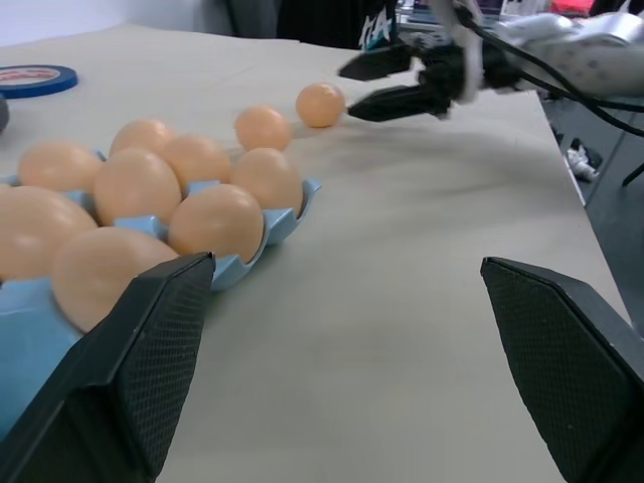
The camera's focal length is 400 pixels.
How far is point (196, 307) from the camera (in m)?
0.090
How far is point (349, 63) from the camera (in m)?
0.413
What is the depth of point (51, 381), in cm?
5.7
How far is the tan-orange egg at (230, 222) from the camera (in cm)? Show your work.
Physical span ≈ 4.0 cm
Opposite edges: (173, 215), (262, 226)
Apparent span = √((262 - 173)² + (226 - 215)²) = 90 px
Distance from the camera = focal length · physical span / apparent span = 400 · 4.0 / 90 = 17.8 cm
